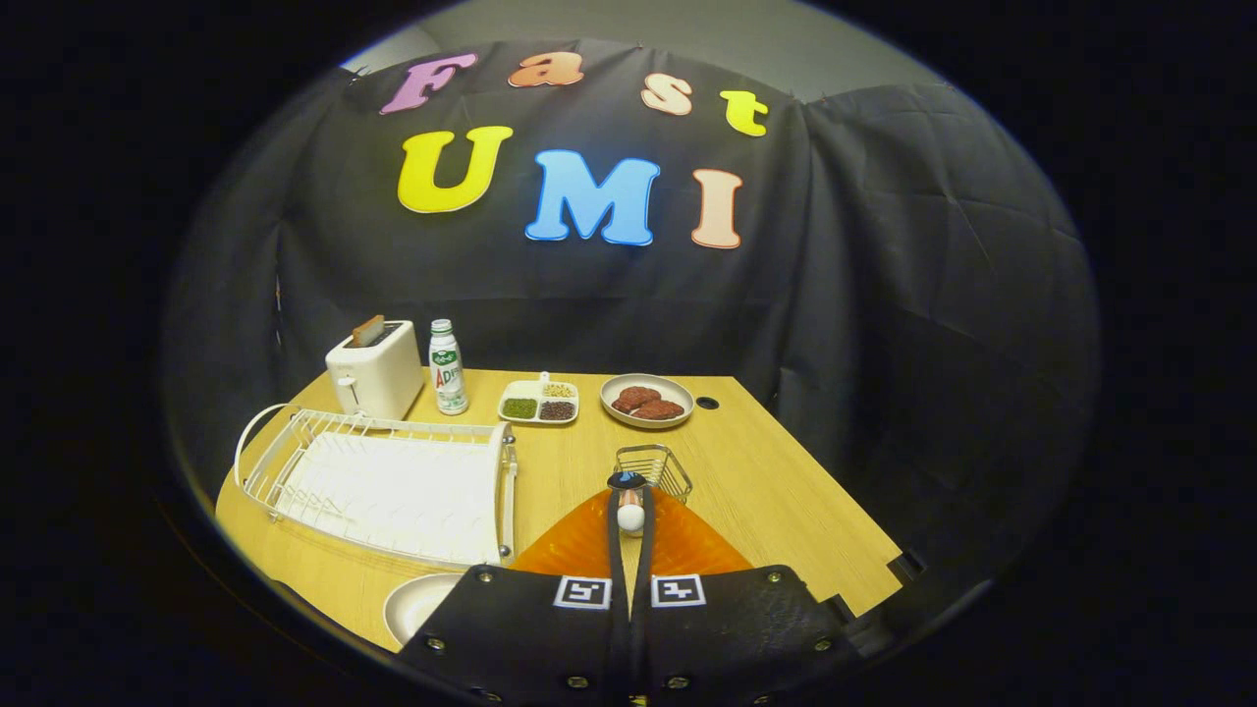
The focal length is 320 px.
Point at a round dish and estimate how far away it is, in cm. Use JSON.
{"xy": [670, 389], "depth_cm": 70.4}
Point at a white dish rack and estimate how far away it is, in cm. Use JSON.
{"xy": [386, 482], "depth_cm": 32.8}
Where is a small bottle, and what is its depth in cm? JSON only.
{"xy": [443, 350], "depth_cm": 47.5}
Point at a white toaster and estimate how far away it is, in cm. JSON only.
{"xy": [373, 361], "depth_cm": 38.5}
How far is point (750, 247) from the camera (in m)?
0.889
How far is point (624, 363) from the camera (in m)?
0.924
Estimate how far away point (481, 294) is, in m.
0.743
